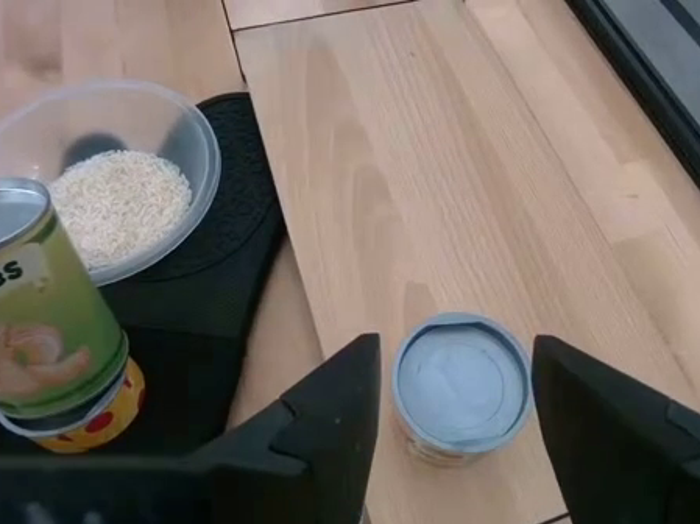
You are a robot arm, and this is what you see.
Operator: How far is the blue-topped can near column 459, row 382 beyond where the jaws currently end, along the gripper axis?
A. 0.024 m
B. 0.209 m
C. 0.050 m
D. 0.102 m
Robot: D. 0.102 m
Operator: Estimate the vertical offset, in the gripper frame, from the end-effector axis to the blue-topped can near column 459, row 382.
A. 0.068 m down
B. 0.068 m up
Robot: A. 0.068 m down
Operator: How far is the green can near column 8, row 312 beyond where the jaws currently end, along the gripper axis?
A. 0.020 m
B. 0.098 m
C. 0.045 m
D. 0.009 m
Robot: B. 0.098 m
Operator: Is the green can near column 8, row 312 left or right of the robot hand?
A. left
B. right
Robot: A. left
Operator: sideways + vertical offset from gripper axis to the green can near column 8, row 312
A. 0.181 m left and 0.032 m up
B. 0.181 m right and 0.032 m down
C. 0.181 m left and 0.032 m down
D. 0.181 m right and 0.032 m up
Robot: C. 0.181 m left and 0.032 m down
